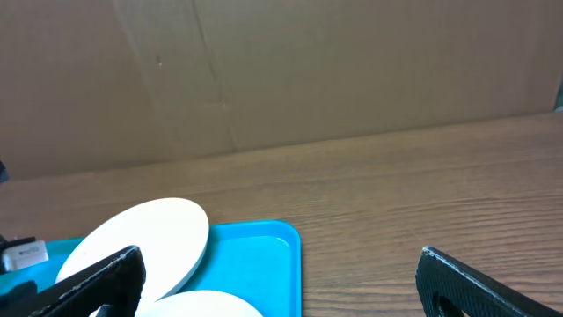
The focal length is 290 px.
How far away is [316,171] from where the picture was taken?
19.98 inches

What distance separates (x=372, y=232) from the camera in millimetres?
349

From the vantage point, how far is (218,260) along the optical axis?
0.35 metres

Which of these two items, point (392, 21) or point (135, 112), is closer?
point (392, 21)

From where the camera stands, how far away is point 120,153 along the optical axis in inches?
26.79

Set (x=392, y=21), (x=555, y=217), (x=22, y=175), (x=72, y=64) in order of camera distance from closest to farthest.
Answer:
(x=555, y=217) → (x=392, y=21) → (x=72, y=64) → (x=22, y=175)

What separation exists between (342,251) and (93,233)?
333mm

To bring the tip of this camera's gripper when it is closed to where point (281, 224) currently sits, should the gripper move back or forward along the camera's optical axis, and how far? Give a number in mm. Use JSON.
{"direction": "forward", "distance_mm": 269}

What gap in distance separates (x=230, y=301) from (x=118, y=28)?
542mm

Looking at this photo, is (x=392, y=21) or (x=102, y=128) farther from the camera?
(x=102, y=128)

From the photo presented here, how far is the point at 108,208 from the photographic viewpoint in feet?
1.72

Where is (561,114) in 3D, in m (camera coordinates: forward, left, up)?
(0.527, -0.526, 0.081)

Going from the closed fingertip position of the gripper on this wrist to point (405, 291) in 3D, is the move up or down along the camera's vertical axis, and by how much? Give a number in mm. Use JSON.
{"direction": "down", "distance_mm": 93}

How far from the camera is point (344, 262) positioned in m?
0.32

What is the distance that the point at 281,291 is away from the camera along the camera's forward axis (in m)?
0.29

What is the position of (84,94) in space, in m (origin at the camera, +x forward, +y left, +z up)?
(0.614, 0.423, 0.136)

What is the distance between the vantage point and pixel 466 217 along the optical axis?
0.34 m

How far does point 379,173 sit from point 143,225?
36.8cm

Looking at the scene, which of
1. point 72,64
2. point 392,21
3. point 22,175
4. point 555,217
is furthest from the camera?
point 22,175

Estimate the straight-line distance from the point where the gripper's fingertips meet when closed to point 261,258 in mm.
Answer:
261

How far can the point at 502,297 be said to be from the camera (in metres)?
0.06

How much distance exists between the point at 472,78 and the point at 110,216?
0.71 metres

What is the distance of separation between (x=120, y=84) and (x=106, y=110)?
7.7cm

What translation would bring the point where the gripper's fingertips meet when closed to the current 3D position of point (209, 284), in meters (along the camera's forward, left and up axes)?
(0.224, 0.077, -0.108)

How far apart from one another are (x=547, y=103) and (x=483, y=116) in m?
0.11

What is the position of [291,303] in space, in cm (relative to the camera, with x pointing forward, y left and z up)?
(27.7, -1.2, -14.2)
